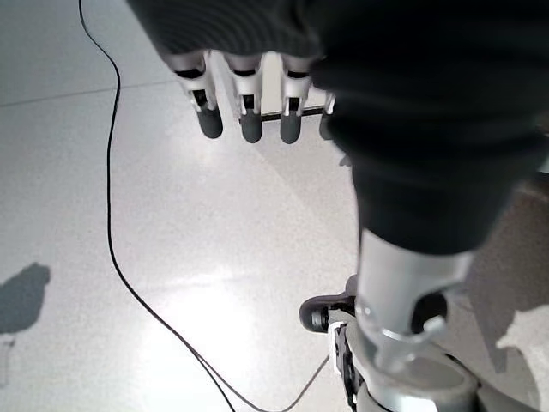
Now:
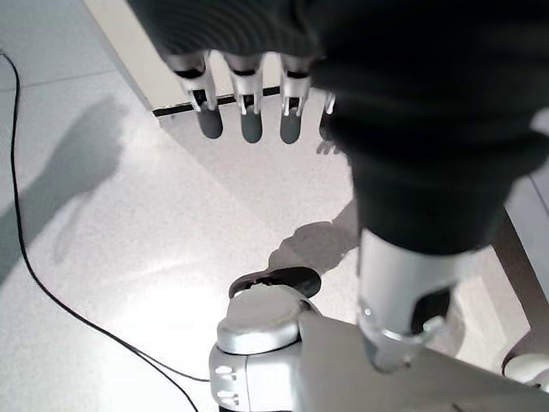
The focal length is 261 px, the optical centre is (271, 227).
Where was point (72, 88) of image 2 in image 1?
[166, 92]
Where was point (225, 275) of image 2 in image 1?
[295, 293]
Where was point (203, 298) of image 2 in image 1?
[272, 314]
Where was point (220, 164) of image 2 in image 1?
[301, 175]
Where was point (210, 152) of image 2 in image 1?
[292, 162]
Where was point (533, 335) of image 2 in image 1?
out of view
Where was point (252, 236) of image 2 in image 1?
[329, 255]
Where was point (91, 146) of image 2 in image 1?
[178, 148]
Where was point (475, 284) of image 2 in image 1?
out of view
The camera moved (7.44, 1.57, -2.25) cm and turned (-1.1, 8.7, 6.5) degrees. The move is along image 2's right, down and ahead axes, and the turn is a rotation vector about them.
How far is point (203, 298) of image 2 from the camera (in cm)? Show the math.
Match in image 1: (272, 314)
Lens distortion: small
With the camera's turn undone = (272, 314) rotated by (1.1, -8.7, -6.5) degrees = (242, 311)
Disparity in x = 242 − 203 = 39 px
Pixels from centre = 242 − 271 = -29 px
Depth = (focal length × move right − pixels from centre × move ahead) / disparity = (261 × 7.44 − (-29) × (-2.25)) / 39 = (1941.84 − 65.25) / 39 = 1876.59 / 39 = 48.1 cm
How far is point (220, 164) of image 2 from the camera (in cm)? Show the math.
Match in image 1: (301, 175)
Lens distortion: small
With the camera's turn undone = (301, 175) rotated by (1.1, -8.7, -6.5) degrees = (255, 169)
Disparity in x = 255 − 220 = 35 px
Pixels from centre = 255 − 271 = -16 px
Depth = (focal length × move right − pixels from centre × move ahead) / disparity = (261 × 7.44 − (-16) × (-2.25)) / 35 = (1941.84 − 36) / 35 = 1905.84 / 35 = 54.5 cm
